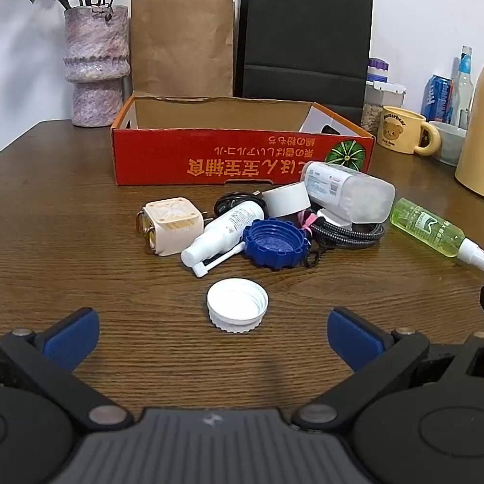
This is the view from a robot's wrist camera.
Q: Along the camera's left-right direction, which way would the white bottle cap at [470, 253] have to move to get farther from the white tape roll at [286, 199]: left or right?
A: Right
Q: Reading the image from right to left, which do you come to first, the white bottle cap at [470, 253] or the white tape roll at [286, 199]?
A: The white bottle cap
